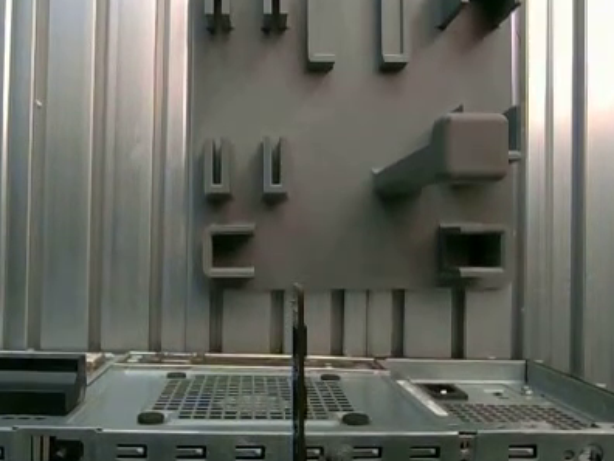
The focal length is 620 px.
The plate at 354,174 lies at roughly 40.1cm from the camera.
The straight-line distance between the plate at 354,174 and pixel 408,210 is 4.2cm.
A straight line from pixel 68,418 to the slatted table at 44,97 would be 23.7cm long.
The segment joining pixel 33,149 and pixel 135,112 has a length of 7.1cm.
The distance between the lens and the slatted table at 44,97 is 39.0cm.
